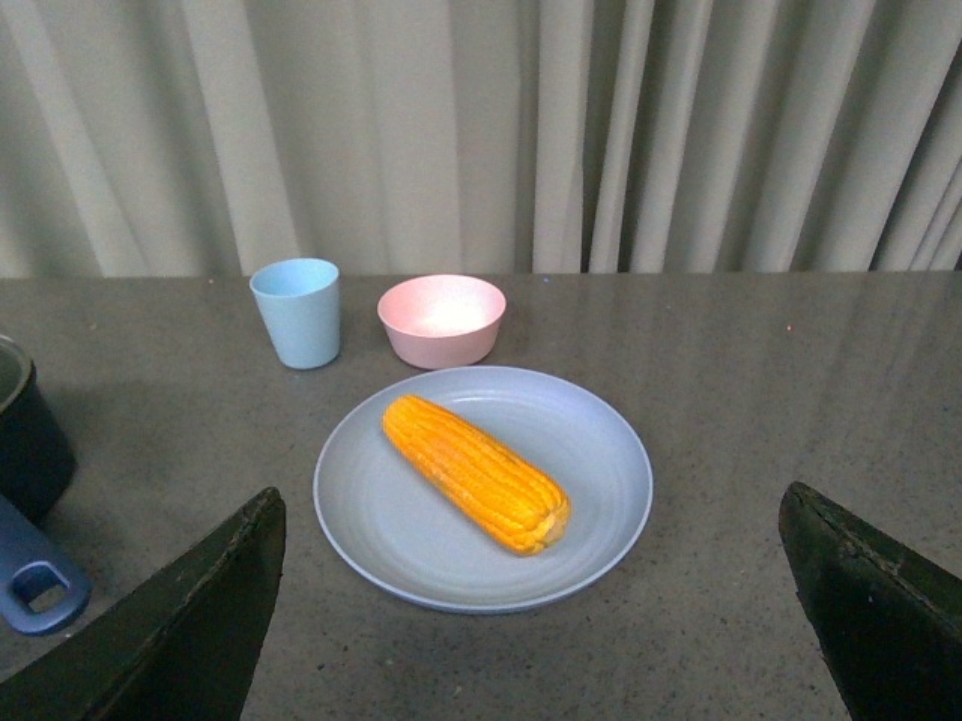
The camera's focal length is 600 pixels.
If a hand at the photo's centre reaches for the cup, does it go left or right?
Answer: Left
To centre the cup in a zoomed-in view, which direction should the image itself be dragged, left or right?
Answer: Right
